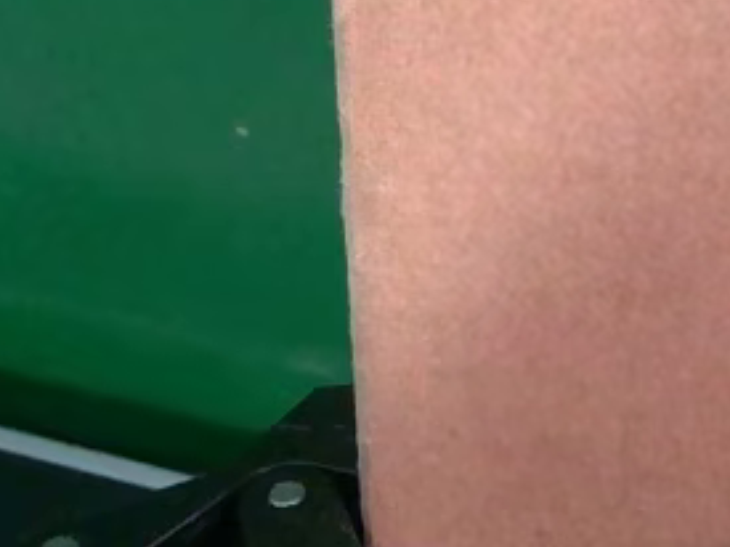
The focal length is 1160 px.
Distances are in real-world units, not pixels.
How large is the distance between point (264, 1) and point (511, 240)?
21.27 inches

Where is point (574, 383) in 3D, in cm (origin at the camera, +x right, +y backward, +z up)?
(2.3, -12.2, -1.2)

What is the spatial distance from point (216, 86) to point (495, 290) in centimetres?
57.5

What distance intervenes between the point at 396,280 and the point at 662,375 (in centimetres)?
3.0

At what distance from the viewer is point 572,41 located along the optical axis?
0.115 m

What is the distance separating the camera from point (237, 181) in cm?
70.5

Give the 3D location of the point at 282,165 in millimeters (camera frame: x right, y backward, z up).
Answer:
(-44, -685, 61)

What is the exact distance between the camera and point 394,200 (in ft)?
0.397

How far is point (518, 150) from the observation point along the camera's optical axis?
0.118m

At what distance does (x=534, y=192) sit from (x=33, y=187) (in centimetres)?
69.6

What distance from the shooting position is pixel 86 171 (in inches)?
29.56

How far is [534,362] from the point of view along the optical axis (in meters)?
0.122

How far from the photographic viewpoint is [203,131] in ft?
2.286

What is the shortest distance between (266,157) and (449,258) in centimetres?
57.3

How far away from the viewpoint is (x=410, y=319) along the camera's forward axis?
0.123 m

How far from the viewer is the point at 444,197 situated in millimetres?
120

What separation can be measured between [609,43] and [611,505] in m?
0.049

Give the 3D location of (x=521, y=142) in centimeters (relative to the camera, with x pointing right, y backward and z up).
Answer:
(1.6, -11.8, 1.3)
